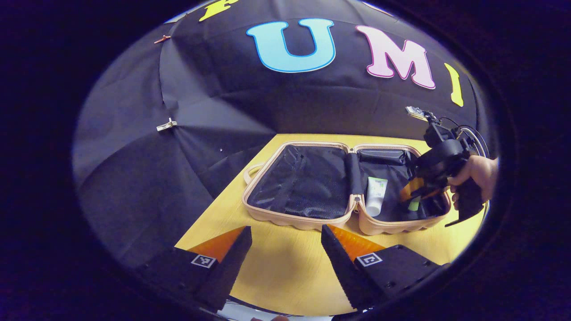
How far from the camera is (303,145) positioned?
44.9 cm

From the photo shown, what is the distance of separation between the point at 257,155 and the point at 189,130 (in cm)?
35.3

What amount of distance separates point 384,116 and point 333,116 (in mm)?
219

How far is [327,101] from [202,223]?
1.989 feet

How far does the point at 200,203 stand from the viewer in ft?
1.98

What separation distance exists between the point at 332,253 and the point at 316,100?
0.54 m

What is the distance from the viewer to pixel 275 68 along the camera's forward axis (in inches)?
16.09

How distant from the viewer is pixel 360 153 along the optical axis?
1.217 ft

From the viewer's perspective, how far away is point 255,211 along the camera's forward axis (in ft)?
0.88

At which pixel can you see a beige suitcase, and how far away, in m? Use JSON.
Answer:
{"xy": [308, 220], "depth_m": 0.229}

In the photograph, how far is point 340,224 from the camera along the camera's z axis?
220 millimetres

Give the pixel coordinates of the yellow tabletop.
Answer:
(285, 276)

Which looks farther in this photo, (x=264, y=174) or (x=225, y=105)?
(x=225, y=105)

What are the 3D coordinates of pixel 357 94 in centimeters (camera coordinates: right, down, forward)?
(26.9, -28.9, 41.9)

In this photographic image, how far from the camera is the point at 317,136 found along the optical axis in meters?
0.60

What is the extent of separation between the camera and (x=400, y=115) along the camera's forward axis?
1.337ft

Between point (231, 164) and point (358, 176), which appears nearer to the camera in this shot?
point (358, 176)

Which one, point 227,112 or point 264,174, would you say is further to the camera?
point 227,112

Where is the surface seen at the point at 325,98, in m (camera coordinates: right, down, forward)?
(0.155, -0.279, 0.469)
